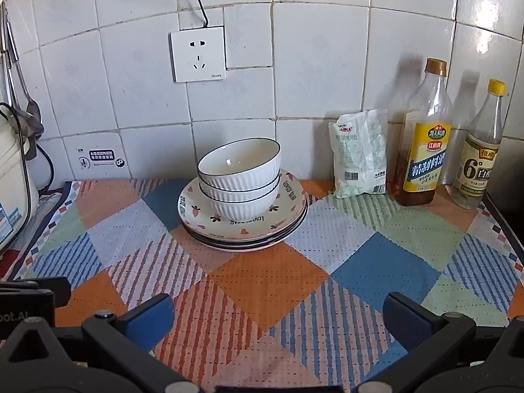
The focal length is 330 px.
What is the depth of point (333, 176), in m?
0.628
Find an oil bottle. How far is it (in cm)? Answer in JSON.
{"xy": [429, 118], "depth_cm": 46.4}
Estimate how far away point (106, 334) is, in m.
0.076
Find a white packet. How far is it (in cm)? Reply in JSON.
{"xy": [359, 136], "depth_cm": 53.2}
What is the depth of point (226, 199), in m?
0.438
